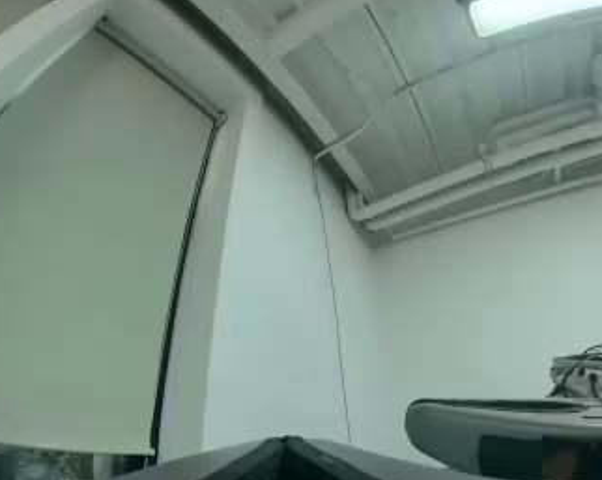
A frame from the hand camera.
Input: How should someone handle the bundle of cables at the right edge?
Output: Move the cables gently and avoid tugging on them, so nothing attached gets pulled loose.
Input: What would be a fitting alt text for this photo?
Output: An upward view of a white-walled room corner with a pale roller blind, exposed ceiling pipes and a bright light.
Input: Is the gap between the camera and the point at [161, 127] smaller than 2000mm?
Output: yes
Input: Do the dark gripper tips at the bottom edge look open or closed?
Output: closed, tips together
